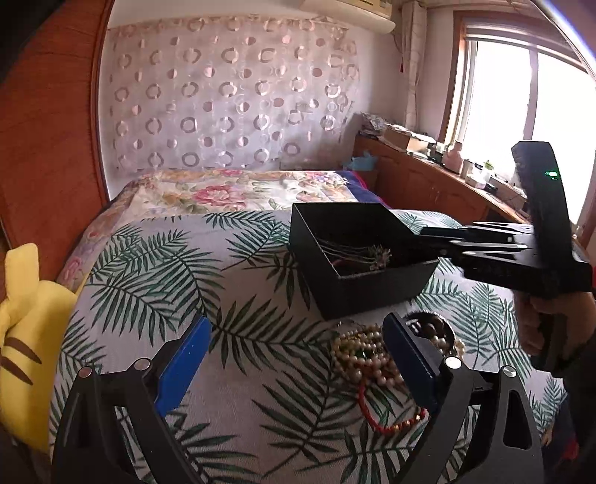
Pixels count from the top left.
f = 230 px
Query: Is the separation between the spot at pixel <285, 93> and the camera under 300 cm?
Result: yes
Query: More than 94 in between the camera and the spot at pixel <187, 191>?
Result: no
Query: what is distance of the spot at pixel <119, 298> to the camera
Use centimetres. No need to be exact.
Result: The spot at pixel <119, 298> sits about 19 cm away.
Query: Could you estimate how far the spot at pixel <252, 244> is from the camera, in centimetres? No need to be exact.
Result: Looks like 28 cm.
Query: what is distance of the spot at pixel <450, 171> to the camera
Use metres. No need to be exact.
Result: Roughly 1.34 m.
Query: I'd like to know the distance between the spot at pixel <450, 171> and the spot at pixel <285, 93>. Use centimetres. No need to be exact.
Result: It's about 148 cm.
